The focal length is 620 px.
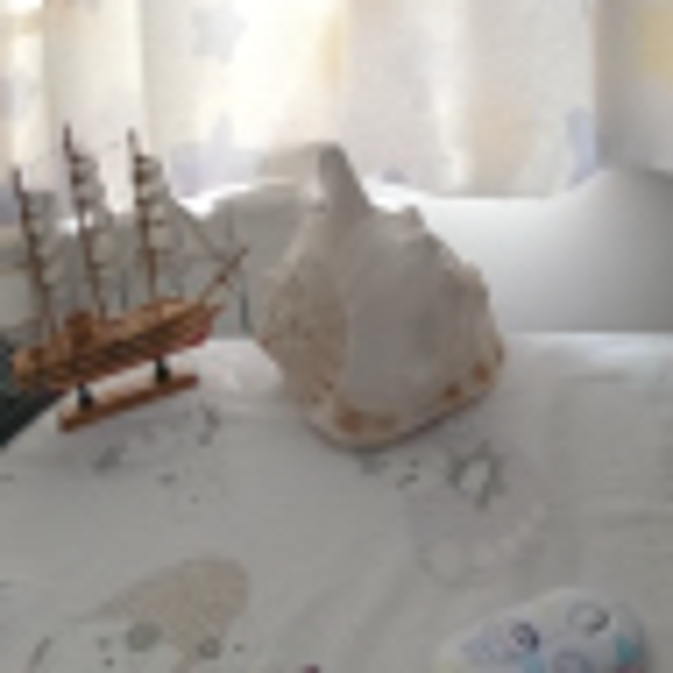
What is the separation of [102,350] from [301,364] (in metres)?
0.167

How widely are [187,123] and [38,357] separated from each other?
0.351m

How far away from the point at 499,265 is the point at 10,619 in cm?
68.0

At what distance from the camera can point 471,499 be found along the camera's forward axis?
0.358 meters

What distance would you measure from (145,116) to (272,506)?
526mm

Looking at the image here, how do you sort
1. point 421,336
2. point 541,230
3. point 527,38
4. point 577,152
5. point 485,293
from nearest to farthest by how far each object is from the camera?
point 421,336 < point 485,293 < point 527,38 < point 577,152 < point 541,230

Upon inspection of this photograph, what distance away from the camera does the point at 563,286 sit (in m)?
0.772

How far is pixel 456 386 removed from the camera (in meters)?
0.456

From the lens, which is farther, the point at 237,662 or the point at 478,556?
the point at 478,556

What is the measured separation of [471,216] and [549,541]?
20.69 inches

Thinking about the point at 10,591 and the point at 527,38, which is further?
the point at 527,38

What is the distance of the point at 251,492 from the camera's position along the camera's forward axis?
1.287 ft

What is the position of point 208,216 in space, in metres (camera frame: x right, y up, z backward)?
(-0.157, 0.147, -0.728)

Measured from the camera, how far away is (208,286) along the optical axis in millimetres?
524

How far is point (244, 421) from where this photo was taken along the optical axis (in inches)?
18.63

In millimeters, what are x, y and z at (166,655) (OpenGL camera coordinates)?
(-94, -153, -276)

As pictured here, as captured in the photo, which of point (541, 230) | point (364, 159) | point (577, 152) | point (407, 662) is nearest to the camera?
point (407, 662)

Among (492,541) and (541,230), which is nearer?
(492,541)

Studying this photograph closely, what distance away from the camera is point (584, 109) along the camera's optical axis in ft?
1.953

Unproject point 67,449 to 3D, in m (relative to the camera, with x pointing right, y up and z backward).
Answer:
(-0.224, -0.081, -0.468)

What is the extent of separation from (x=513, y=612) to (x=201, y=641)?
0.157m

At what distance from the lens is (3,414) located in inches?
19.05

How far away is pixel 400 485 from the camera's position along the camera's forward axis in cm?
38.1
